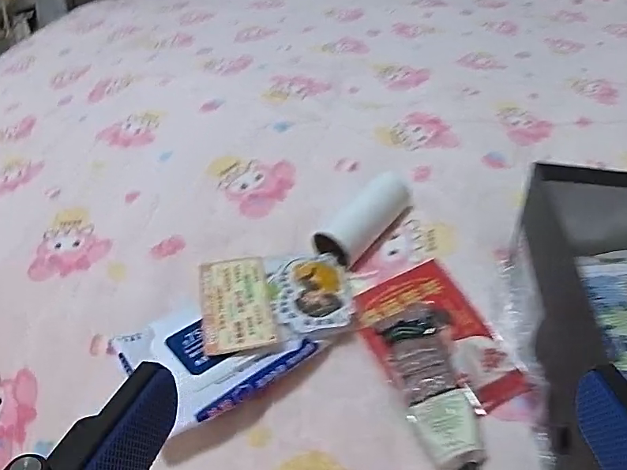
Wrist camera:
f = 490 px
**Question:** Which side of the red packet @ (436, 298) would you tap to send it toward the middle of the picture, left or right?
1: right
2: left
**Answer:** 1

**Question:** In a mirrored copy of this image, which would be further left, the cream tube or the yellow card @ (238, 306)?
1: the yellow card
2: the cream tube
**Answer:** 2

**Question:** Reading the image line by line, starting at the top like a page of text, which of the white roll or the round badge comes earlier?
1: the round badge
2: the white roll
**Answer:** 2

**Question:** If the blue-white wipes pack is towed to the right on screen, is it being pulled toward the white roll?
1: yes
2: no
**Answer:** 1

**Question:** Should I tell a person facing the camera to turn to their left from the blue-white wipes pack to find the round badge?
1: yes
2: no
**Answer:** 1

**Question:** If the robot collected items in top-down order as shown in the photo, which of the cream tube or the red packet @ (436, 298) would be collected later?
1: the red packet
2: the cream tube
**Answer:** 2

